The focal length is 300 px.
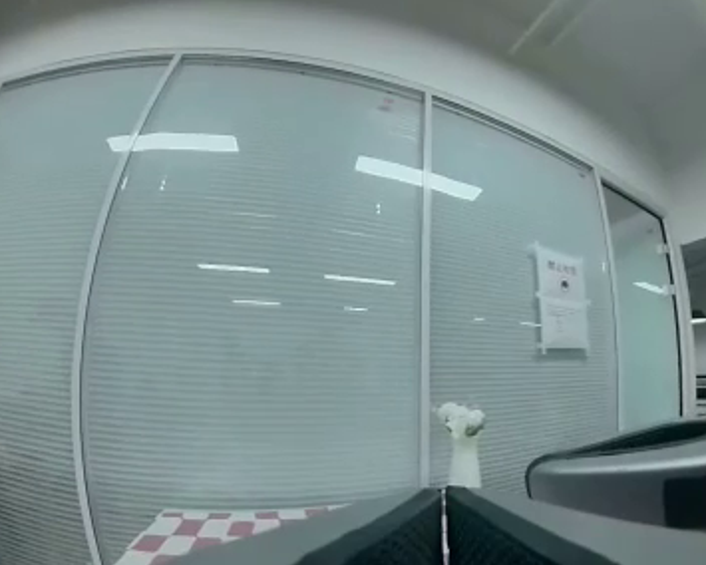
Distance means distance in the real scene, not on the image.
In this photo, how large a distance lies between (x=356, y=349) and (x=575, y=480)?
87.0 cm

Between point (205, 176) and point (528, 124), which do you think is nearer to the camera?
point (205, 176)

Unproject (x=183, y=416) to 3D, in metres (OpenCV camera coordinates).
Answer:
(-0.508, 0.364, 0.804)

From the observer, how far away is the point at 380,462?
833 millimetres

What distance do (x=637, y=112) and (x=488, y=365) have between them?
2838 mm

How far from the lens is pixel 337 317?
0.953 m

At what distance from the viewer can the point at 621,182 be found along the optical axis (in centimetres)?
145.1

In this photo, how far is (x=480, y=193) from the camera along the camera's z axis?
1183 millimetres

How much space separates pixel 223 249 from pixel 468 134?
3.688ft

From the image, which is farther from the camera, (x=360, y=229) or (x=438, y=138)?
(x=438, y=138)

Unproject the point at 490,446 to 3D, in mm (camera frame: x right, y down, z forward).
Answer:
(473, 589, 890)

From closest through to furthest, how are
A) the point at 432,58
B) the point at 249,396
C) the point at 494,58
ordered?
1. the point at 249,396
2. the point at 432,58
3. the point at 494,58

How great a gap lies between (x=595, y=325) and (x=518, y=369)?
55.7 centimetres

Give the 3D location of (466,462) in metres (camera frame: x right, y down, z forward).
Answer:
(0.275, 0.464, 0.642)

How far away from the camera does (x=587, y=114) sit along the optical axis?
5.143 feet

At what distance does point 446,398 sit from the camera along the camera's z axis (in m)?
0.922

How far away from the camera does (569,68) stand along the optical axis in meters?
1.646

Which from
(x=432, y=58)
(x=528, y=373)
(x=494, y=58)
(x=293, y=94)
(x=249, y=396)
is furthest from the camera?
(x=494, y=58)

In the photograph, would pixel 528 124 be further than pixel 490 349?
Yes

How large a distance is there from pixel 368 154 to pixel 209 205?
1.939ft

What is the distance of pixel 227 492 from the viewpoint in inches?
29.62

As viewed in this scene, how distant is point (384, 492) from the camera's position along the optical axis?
80.2cm

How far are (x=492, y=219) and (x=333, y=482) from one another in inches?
45.07
